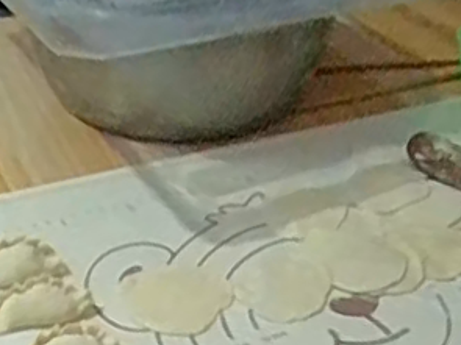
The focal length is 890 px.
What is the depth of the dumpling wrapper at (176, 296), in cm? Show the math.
Endpoints: (120, 298), (232, 298)
True span ≈ 6.8 cm
Span in pixels = 232 - 120 = 112 px
Depth = focal length × true span / span in pixels = 890 × 6.8 / 112 = 54.0 cm
